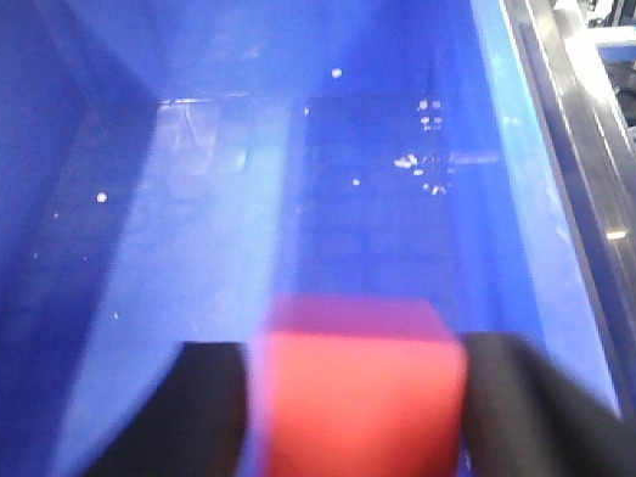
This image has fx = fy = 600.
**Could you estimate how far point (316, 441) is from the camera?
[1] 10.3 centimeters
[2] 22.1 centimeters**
[1]

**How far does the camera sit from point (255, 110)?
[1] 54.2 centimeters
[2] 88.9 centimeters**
[1]

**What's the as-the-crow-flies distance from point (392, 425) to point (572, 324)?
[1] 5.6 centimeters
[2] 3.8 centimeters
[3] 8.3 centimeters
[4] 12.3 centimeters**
[4]

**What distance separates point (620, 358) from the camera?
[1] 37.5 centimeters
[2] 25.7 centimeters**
[1]

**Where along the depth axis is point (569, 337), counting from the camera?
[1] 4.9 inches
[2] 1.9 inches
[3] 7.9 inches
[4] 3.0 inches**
[3]

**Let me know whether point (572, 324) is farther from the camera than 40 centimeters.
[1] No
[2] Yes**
[1]

